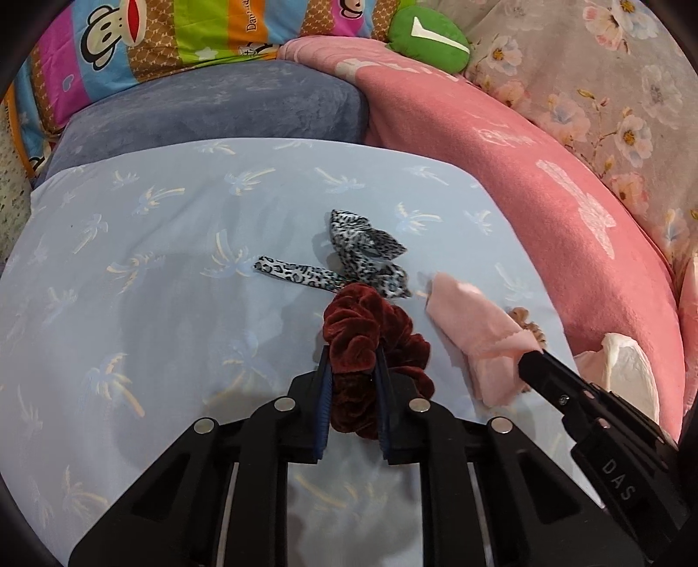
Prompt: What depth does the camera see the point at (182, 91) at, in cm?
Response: 37.2

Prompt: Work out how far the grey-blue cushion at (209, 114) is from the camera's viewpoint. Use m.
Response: 0.343

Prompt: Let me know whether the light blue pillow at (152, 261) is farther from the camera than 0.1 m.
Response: Yes.

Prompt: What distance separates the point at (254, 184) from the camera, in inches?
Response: 8.8

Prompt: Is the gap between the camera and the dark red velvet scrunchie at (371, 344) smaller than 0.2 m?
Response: Yes.

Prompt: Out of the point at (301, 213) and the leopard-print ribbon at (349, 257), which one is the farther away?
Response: point at (301, 213)

